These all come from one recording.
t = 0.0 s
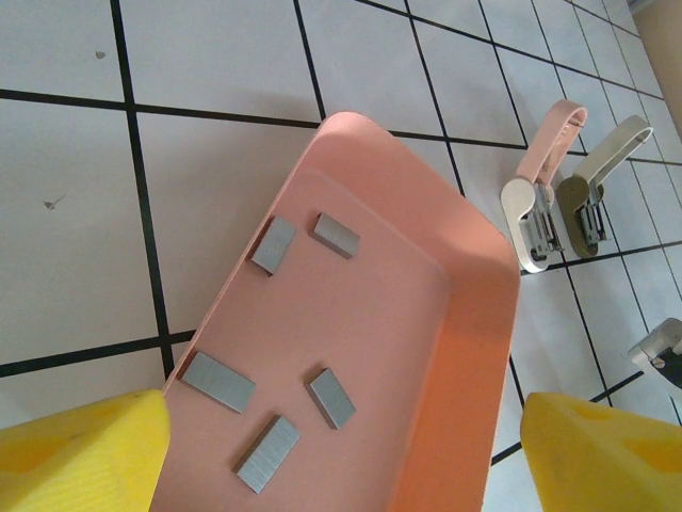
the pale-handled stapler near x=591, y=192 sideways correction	right by 20.5 cm
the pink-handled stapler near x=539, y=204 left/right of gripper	right
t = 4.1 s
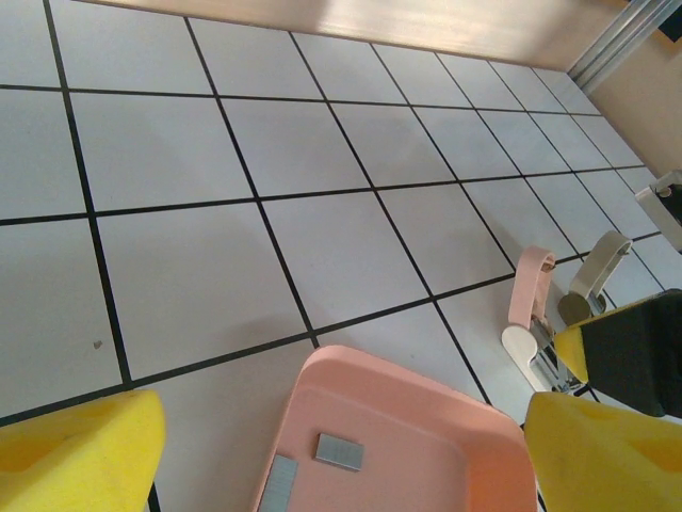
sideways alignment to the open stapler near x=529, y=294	right by 12.6 cm
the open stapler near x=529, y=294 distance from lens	28.2 cm
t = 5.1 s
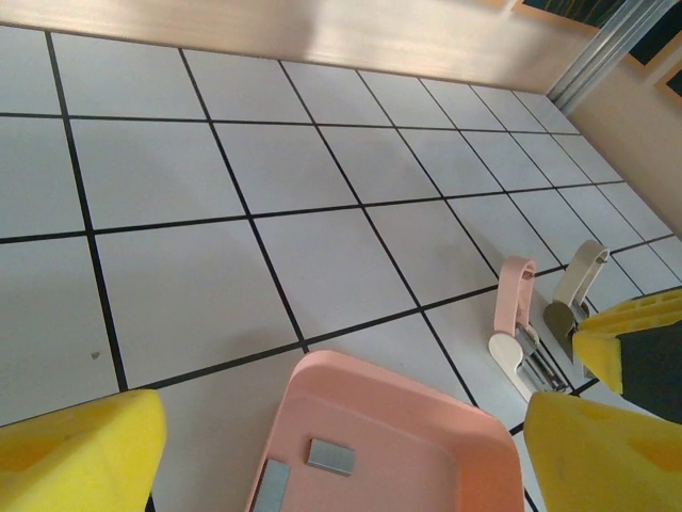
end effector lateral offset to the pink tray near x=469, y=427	right by 7.0 cm
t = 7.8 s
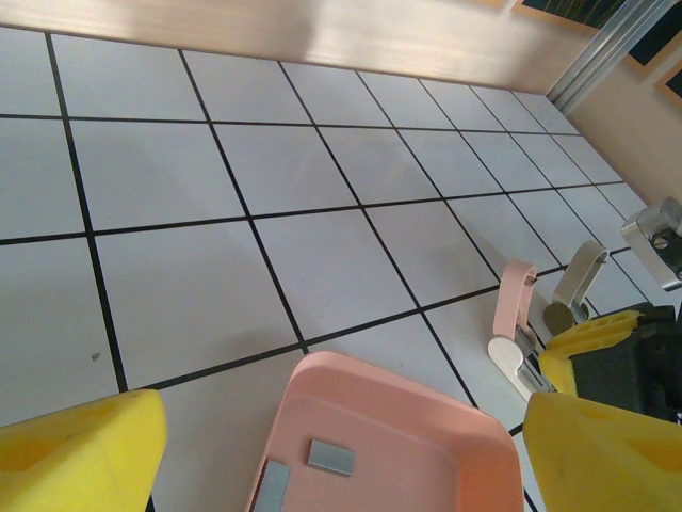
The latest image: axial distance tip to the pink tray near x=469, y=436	9.8 cm
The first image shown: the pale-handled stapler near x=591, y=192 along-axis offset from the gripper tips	26.4 cm
